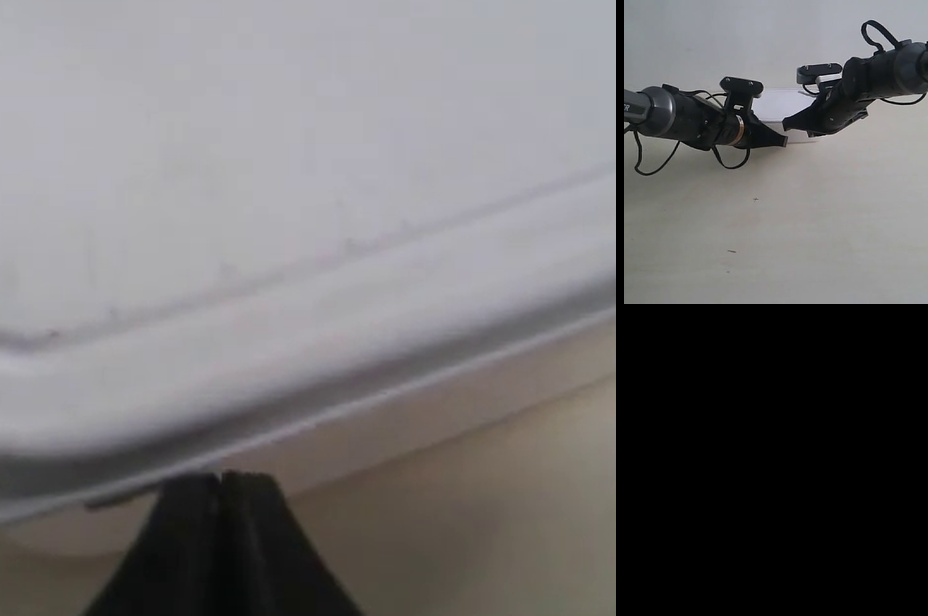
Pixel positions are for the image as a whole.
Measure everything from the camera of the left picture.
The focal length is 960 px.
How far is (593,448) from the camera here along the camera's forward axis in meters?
0.173

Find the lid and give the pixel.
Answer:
(339, 96)

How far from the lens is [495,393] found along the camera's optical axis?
0.565ft

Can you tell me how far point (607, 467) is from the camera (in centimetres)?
17.1

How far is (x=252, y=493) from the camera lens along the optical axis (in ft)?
0.358

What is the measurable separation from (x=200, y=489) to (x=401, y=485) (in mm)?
64

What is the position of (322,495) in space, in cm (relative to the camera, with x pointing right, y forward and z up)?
(0.2, 16.3, -3.1)

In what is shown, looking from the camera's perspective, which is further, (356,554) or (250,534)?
(356,554)

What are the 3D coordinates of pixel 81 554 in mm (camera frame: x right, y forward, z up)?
(-36, 153, -39)

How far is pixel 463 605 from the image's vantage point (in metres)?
0.157

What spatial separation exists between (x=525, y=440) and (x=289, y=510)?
0.250 ft

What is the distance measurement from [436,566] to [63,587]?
6.0 cm

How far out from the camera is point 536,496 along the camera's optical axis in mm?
167

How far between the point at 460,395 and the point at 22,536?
0.077 m

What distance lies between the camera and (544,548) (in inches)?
6.43

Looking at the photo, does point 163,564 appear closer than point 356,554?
Yes

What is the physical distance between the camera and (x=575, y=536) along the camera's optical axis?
16.5 centimetres
